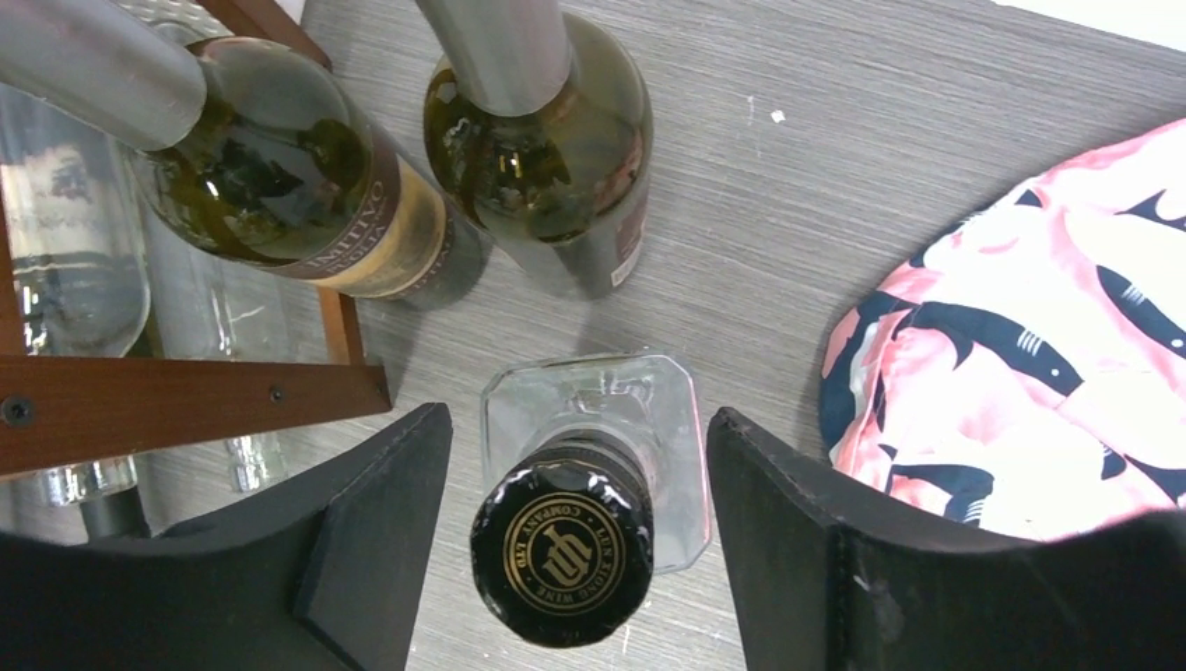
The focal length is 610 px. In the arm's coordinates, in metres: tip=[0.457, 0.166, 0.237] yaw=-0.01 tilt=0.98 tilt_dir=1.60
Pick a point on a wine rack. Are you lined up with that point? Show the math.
Wine rack: pixel (88, 408)
Where the gripper would land if lowered vertically: (577, 415)
Gap right in the image: about -0.135 m
Gap up in the image: about 0.001 m
Image right, in the arm's axes = (cos(yaw), sin(yaw)) = (cos(-0.01), sin(-0.01)) = (1.000, -0.010)
Image up, in the arm's axes = (-sin(yaw), cos(yaw)) = (0.010, 1.000)
Move = gap right * image right + gap up * image up = -0.135 * (1.000, -0.010) + 0.001 * (0.010, 1.000) = (-0.135, 0.002) m
Goal = tip + move = (0.457, 0.166) + (-0.135, 0.002) = (0.322, 0.168) m
Length of the move = sqrt((-0.135)^2 + 0.002^2) = 0.135 m
Lined up (within 0.02 m)? 0.135 >= 0.02, so no
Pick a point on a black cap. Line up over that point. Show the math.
Black cap: pixel (561, 537)
Where the gripper would land if lowered vertically: (577, 415)
Gap right in the image: about 0.002 m
Gap up in the image: about -0.018 m
Image right, in the arm's axes = (cos(yaw), sin(yaw)) = (cos(-0.01), sin(-0.01)) = (1.000, -0.010)
Image up, in the arm's axes = (-sin(yaw), cos(yaw)) = (0.010, 1.000)
Move = gap right * image right + gap up * image up = 0.002 * (1.000, -0.010) + (-0.018) * (0.010, 1.000) = (0.002, -0.018) m
Goal = tip + move = (0.457, 0.166) + (0.002, -0.018) = (0.459, 0.148) m
Length of the move = sqrt(0.002^2 + (-0.018)^2) = 0.018 m
Lined up already (within 0.02 m)? 0.018 < 0.02, so yes
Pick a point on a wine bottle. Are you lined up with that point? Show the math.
Wine bottle: pixel (277, 178)
Where the gripper would land if lowered vertically: (577, 415)
Gap right in the image: about -0.091 m
Gap up in the image: about 0.070 m
Image right, in the arm's axes = (cos(yaw), sin(yaw)) = (cos(-0.01), sin(-0.01)) = (1.000, -0.010)
Image up, in the arm's axes = (-sin(yaw), cos(yaw)) = (0.010, 1.000)
Move = gap right * image right + gap up * image up = -0.091 * (1.000, -0.010) + 0.070 * (0.010, 1.000) = (-0.090, 0.071) m
Goal = tip + move = (0.457, 0.166) + (-0.090, 0.071) = (0.367, 0.237) m
Length of the move = sqrt((-0.090)^2 + 0.071^2) = 0.115 m
Lined up (within 0.02 m)? 0.115 >= 0.02, so no
